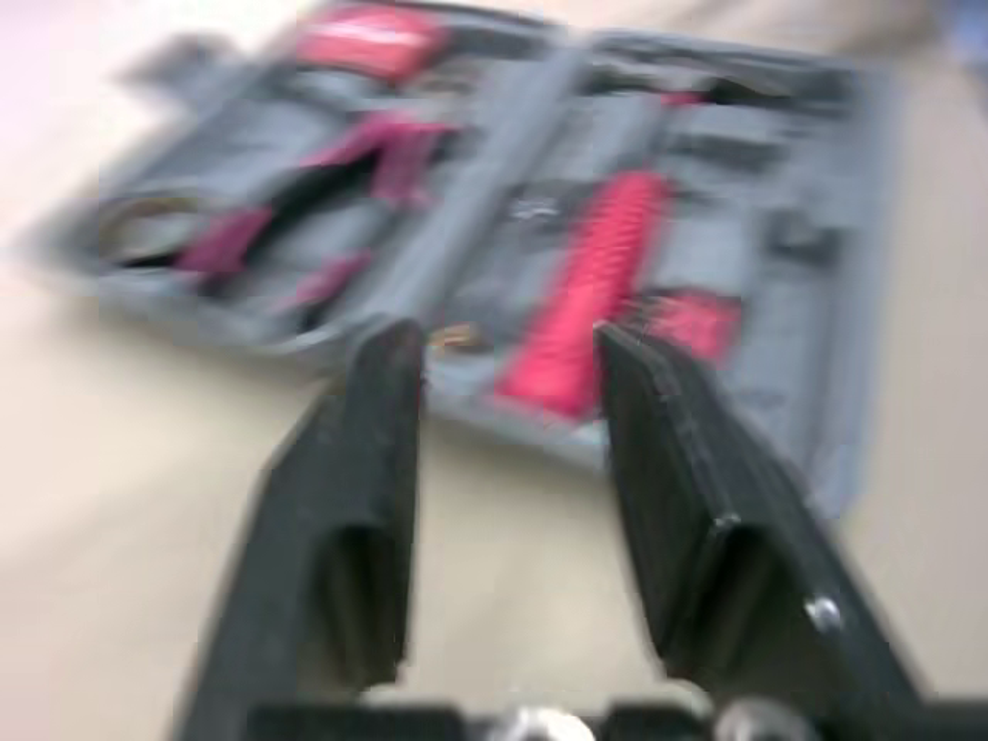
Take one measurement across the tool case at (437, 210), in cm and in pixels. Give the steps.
Actual size: about 26.5 cm
Opposite edges: (145, 154), (877, 296)
Apparent size = sqrt((877 - 145)^2 + (296 - 154)^2) = 746 px
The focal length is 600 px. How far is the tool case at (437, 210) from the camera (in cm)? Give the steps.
Depth = focal length * actual size / apparent size = 600 * 26.5 / 746 = 21.3 cm
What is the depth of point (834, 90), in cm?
23.0
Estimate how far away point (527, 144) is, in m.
0.220
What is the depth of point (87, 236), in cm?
21.0
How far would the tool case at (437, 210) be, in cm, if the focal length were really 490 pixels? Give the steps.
Depth = focal length * actual size / apparent size = 490 * 26.5 / 746 = 17.4 cm
